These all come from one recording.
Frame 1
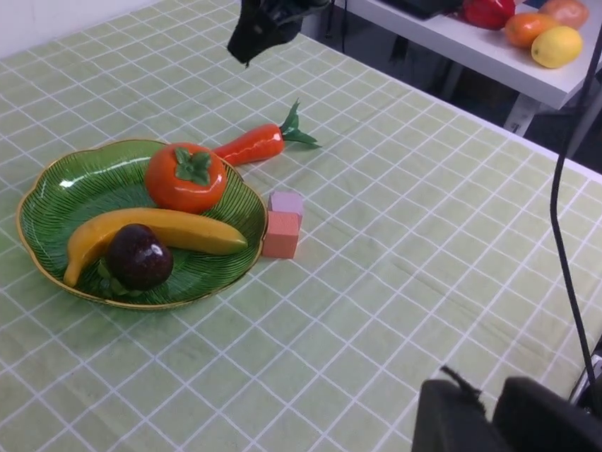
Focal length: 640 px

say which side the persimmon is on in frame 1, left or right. left
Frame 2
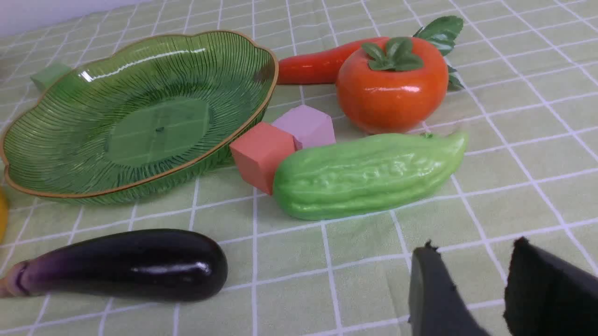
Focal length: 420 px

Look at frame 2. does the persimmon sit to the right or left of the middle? right
